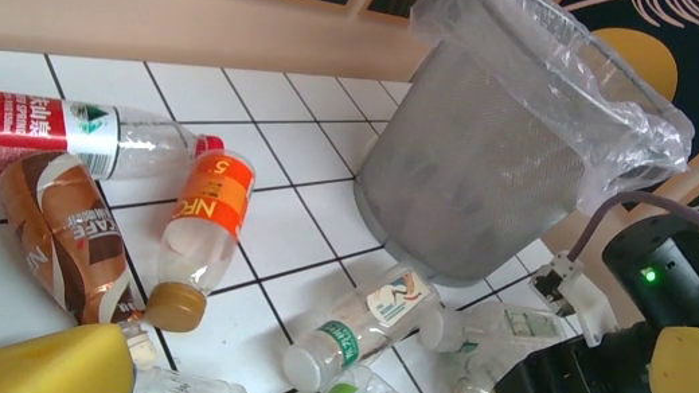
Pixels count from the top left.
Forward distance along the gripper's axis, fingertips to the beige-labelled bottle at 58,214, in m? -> 0.230
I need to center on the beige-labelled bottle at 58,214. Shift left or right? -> left
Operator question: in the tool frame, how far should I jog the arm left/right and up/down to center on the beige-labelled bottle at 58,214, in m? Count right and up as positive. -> [-0.221, -0.120]
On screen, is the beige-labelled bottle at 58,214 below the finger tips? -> no
